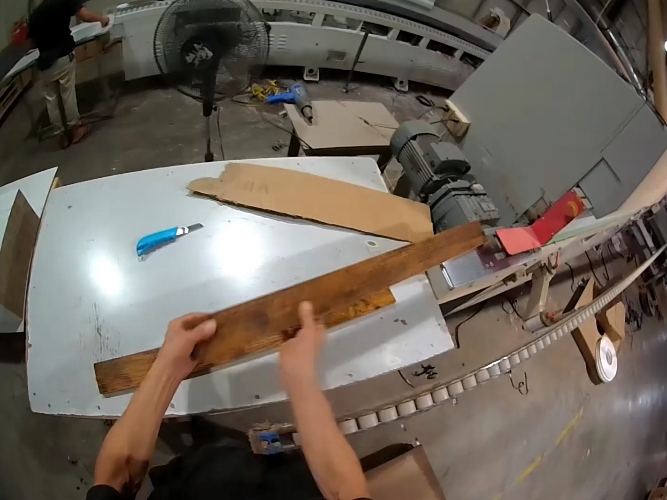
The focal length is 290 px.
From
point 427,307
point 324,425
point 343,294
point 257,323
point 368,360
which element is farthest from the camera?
point 427,307

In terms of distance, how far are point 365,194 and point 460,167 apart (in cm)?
42.2

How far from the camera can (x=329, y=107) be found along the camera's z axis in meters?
1.364

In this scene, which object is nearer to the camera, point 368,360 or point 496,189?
point 368,360

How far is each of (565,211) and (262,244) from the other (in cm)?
91.6

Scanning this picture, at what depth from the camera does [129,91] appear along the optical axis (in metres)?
2.100

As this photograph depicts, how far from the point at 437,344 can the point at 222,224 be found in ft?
2.142

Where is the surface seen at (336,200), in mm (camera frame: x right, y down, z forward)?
(7, -143, 844)

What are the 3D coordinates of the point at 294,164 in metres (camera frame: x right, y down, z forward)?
(-0.128, -0.275, 0.909)

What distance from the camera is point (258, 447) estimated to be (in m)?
0.409

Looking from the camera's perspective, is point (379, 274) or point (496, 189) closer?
point (379, 274)

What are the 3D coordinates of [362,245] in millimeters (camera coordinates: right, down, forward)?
(79, -13, 809)

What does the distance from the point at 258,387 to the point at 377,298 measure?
0.353 meters

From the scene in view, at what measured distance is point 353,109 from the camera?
54.84 inches

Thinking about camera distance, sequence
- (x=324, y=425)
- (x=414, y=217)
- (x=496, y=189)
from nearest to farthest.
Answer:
(x=324, y=425)
(x=414, y=217)
(x=496, y=189)

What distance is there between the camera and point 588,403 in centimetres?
164.9

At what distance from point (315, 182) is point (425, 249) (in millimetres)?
390

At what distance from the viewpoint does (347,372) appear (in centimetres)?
61.4

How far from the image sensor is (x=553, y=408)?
1522mm

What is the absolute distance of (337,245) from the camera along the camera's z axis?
2.602 feet

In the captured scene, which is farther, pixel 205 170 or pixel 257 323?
pixel 205 170

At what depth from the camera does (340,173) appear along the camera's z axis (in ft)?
3.013

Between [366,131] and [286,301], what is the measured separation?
1.094 m
